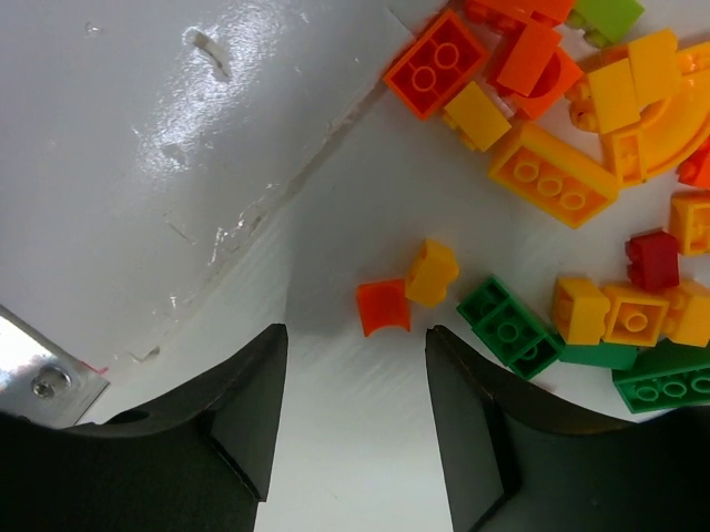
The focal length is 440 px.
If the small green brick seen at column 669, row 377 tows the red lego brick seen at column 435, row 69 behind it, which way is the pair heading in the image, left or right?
Right.
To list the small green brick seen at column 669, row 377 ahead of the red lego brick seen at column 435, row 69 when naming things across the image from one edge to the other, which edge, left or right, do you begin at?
Right.
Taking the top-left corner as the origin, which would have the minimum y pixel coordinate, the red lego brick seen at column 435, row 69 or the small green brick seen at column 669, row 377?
The red lego brick.
